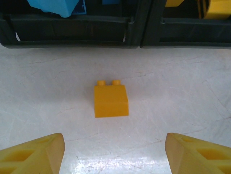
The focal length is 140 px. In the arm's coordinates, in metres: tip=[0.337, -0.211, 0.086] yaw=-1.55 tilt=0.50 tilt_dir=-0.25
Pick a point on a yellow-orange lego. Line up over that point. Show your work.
Yellow-orange lego: pixel (111, 100)
Going straight down, the gripper lands at: (105, 120)
Gap right in the picture ≈ 0.002 m
Gap up in the picture ≈ 0.024 m
Picture right, in the arm's axes = (cos(yaw), sin(yaw)) = (cos(-1.55), sin(-1.55)) = (0.021, -1.000)
Picture up, in the arm's axes = (-sin(yaw), cos(yaw)) = (1.000, 0.021)
Move = gap right × picture right + gap up × picture up = 0.002 × (0.021, -1.000) + 0.024 × (1.000, 0.021) = (0.024, -0.001) m
New position = tip + move = (0.337, -0.211) + (0.024, -0.001) = (0.361, -0.212) m
Distance to move = √(0.024² + (-0.001)²) = 0.024 m
Already lined up (within 0.02 m)? 0.024 ≥ 0.02, so no
